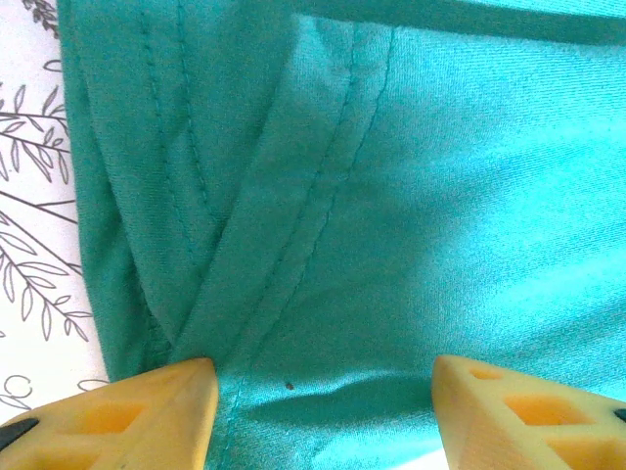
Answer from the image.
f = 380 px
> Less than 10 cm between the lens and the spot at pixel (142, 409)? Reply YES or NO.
YES.
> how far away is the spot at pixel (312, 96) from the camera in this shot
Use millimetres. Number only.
78
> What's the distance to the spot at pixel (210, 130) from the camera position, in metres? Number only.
0.080
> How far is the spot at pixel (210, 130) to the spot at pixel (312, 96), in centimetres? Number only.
2.3
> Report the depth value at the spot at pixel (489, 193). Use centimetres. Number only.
9.1
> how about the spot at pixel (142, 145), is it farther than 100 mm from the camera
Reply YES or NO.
NO.
